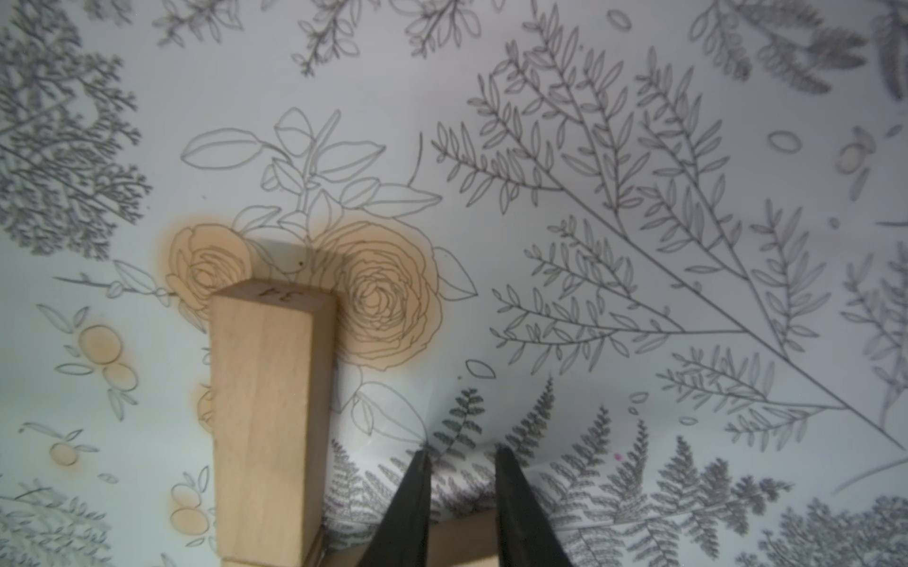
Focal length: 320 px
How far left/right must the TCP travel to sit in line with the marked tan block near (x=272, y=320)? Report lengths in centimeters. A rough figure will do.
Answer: left: 4 cm
